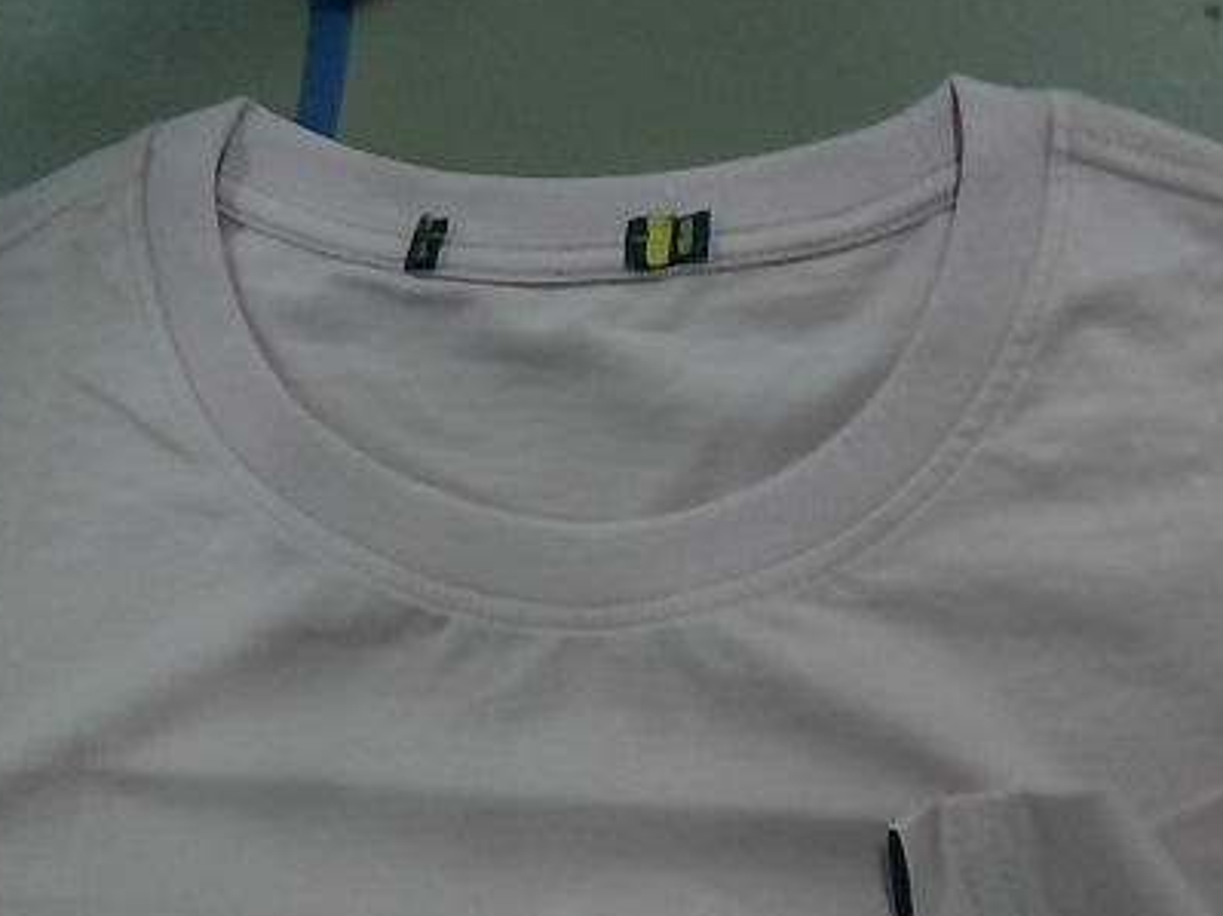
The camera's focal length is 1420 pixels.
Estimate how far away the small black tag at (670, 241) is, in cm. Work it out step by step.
True size ≈ 1.7 cm
Edge pixels: (625, 245), (708, 239)
Size in the image = √((708 − 625)² + (245 − 239)²) = 83 px
Distance from the camera = focal length × true size / size in the image = 1420 × 1.7 / 83 = 29.1 cm
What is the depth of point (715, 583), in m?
0.256
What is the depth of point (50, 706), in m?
0.271
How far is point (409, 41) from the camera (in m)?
0.306
